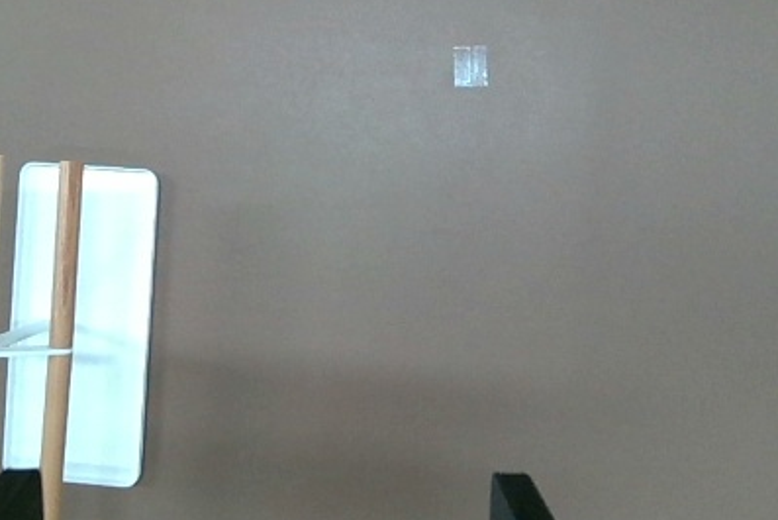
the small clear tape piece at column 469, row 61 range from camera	22.0 inches
